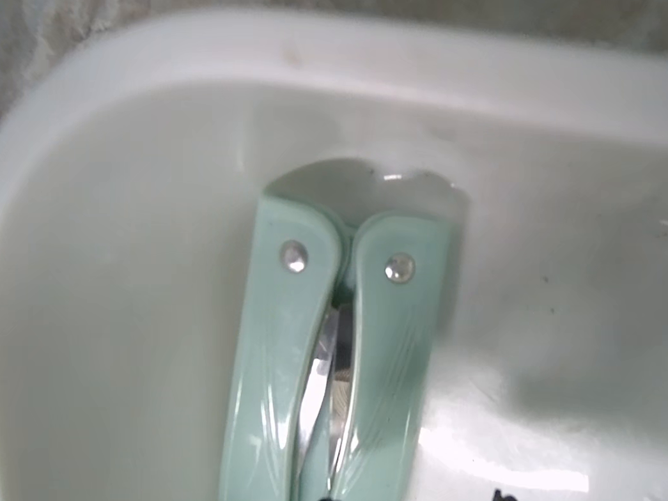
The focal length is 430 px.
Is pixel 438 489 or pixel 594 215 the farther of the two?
pixel 438 489

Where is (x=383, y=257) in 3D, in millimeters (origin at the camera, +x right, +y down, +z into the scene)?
(13, 2, 101)

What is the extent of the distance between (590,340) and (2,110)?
0.552ft

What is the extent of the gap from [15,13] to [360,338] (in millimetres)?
121

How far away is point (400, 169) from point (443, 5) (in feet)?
0.109

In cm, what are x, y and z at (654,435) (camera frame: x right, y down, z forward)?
(7.8, 4.2, 9.2)

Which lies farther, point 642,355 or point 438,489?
point 438,489

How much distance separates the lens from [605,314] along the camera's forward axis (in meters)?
0.090

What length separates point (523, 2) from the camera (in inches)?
3.40

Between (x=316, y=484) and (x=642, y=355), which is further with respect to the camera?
(x=316, y=484)

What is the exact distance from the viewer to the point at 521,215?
0.299 feet

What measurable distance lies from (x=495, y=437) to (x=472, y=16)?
0.095 m

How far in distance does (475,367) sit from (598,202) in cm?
4.7

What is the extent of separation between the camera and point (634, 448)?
94 millimetres

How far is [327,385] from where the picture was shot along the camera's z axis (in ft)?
0.371

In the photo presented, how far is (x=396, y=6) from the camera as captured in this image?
9.6 cm

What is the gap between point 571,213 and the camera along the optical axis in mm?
87

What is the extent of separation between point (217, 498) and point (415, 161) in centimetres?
10.4

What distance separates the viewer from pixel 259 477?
0.388 feet

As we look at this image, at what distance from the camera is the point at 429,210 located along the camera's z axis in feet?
0.322

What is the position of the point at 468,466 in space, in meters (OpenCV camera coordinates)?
(0.037, 0.055, 0.111)
